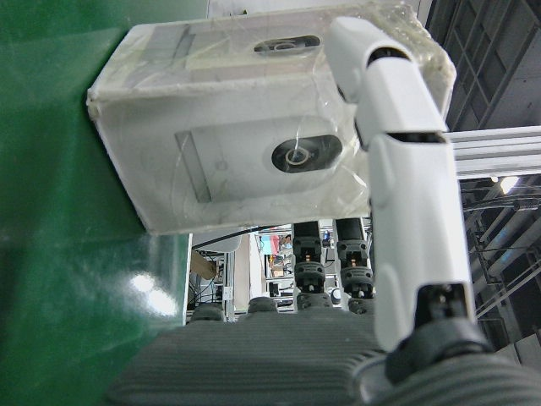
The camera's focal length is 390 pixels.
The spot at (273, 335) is 7.2 cm above the tabletop.
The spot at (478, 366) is 10.6 cm above the tabletop.
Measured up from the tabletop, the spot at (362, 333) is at 9.4 cm.
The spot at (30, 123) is 0.0 cm above the tabletop.
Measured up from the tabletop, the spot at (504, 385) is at 10.9 cm.
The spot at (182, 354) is 5.1 cm above the tabletop.
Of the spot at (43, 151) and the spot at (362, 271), the spot at (43, 151) is lower.
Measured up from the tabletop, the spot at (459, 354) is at 10.4 cm.
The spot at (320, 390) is 8.1 cm above the tabletop.
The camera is 7.6 cm above the tabletop.
